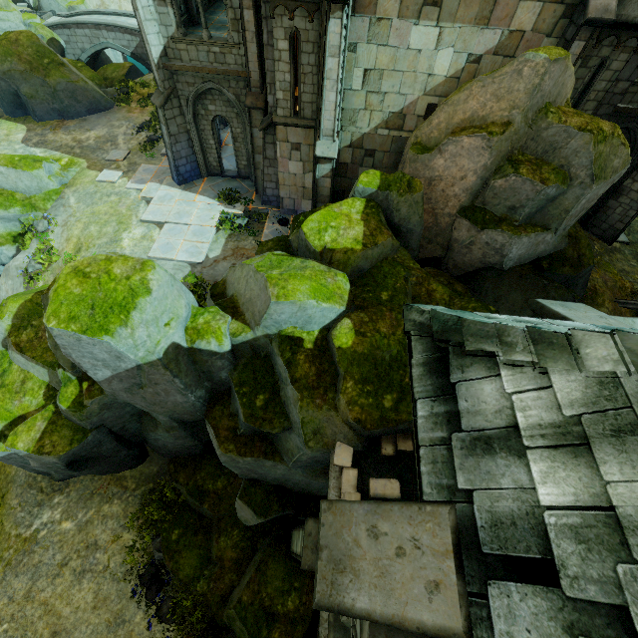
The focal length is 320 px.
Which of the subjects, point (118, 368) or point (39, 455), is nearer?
point (118, 368)

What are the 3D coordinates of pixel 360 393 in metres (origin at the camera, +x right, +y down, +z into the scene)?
(0.89, 1.59, 6.83)

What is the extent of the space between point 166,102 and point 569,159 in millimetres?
14872

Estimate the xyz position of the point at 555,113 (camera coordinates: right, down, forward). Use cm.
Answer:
(645, -561, 869)

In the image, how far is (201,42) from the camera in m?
11.9

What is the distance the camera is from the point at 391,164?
13.0 metres

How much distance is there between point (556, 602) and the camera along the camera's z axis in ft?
5.69

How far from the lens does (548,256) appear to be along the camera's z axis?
1080cm

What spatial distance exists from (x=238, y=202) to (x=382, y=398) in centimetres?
1262

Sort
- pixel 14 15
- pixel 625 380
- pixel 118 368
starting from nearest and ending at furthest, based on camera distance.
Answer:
pixel 625 380 < pixel 118 368 < pixel 14 15

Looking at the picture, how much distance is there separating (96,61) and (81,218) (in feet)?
104

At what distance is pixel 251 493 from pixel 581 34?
607 inches

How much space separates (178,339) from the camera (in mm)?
7102

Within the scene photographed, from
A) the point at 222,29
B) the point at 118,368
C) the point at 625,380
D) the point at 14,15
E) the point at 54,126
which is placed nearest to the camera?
the point at 625,380

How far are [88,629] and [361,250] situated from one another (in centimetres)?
1396

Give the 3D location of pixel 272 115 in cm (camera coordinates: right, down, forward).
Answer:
(-179, -787, 1231)

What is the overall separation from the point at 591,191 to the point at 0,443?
59.7 ft

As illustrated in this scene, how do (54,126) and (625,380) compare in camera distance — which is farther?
(54,126)

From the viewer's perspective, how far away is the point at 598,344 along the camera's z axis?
2074 millimetres

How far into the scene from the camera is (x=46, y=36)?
2883 cm

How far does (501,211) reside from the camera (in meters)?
9.76

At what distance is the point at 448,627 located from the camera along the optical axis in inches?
76.9

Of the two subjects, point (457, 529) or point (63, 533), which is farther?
point (63, 533)
